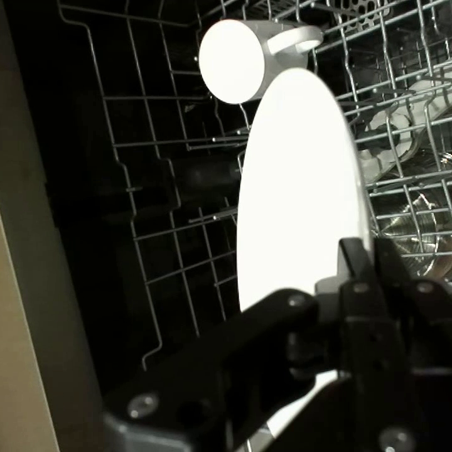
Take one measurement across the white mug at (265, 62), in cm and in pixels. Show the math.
Actual span: about 11.7 cm
Opposite edges: (198, 60), (305, 64)
Apparent span = sqrt((305 - 198)^2 + (64 - 60)^2) = 107 px
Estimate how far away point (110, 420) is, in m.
0.081
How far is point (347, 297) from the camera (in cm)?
12.4
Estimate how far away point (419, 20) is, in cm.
47.4
